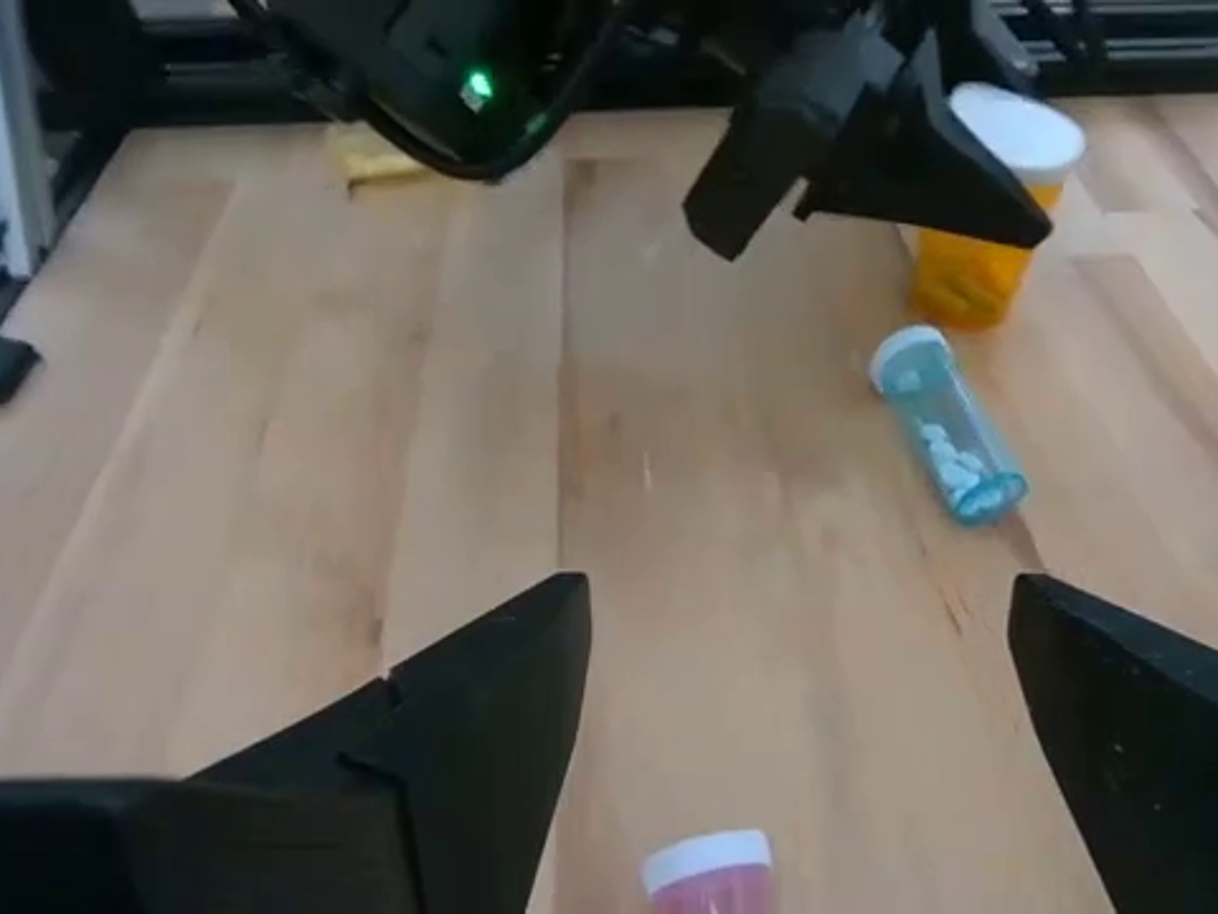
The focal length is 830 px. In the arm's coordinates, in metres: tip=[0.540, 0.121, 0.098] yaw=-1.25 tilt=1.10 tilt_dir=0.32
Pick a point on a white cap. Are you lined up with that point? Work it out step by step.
White cap: at (701, 854)
Spot straight below the gripper: (776, 849)
Offset right in the picture ~ -0.016 m
Offset up in the picture ~ -0.008 m
Picture right, in the arm's axes = (cos(yaw), sin(yaw)) = (cos(-1.25), sin(-1.25)) = (0.315, -0.949)
Picture up, in the arm's axes = (-sin(yaw), cos(yaw)) = (0.949, 0.315)
Move = offset right * picture right + offset up * picture up = -0.016 * (0.315, -0.949) + (-0.008) * (0.949, 0.315) = (-0.013, 0.013) m
Goal = tip + move = (0.540, 0.121) + (-0.013, 0.013) = (0.527, 0.134) m
Distance to move = sqrt((-0.013)**2 + 0.013**2) = 0.018 m
Lined up (within 0.02 m)? 0.018 < 0.02, so yes
